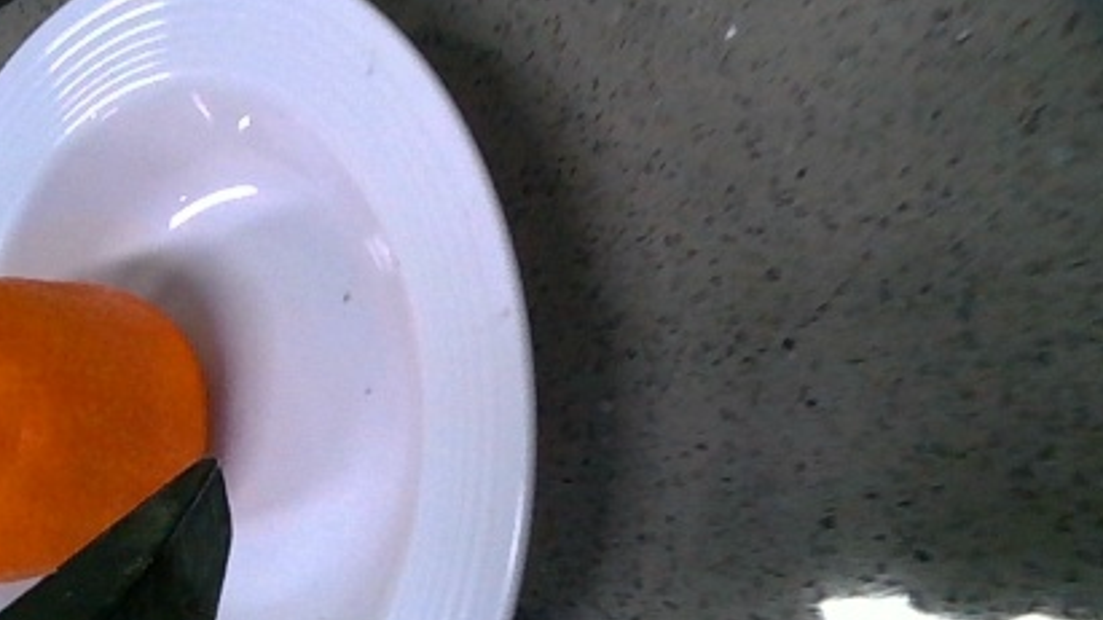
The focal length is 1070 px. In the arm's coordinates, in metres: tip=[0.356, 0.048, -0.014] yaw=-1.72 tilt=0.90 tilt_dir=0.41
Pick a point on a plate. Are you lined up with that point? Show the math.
Plate: pixel (481, 398)
Spot straight below the gripper: (926, 480)
Offset right in the image ~ -0.072 m
Offset up in the image ~ 0.013 m
Image right, in the arm's axes = (cos(yaw), sin(yaw)) = (cos(-1.72), sin(-1.72)) = (-0.149, -0.989)
Image up, in the arm's axes = (-sin(yaw), cos(yaw)) = (0.989, -0.149)
Move = offset right * image right + offset up * image up = -0.072 * (-0.149, -0.989) + 0.013 * (0.989, -0.149) = (0.024, 0.069) m
New position = tip + move = (0.356, 0.048) + (0.024, 0.069) = (0.380, 0.117) m
Distance to move = sqrt(0.024**2 + 0.069**2) = 0.073 m
Lined up (within 0.02 m)? 0.073 >= 0.02, so no
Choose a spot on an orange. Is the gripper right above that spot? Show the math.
Orange: pixel (25, 425)
Spot straight below the gripper: (926, 480)
Offset right in the image ~ -0.166 m
Offset up in the image ~ 0.007 m
Image right, in the arm's axes = (cos(yaw), sin(yaw)) = (cos(-1.72), sin(-1.72)) = (-0.149, -0.989)
Image up, in the arm's axes = (-sin(yaw), cos(yaw)) = (0.989, -0.149)
Move = offset right * image right + offset up * image up = -0.166 * (-0.149, -0.989) + 0.007 * (0.989, -0.149) = (0.032, 0.163) m
New position = tip + move = (0.356, 0.048) + (0.032, 0.163) = (0.388, 0.211) m
Distance to move = sqrt(0.032**2 + 0.163**2) = 0.166 m
Lined up (within 0.02 m)? 0.166 >= 0.02, so no
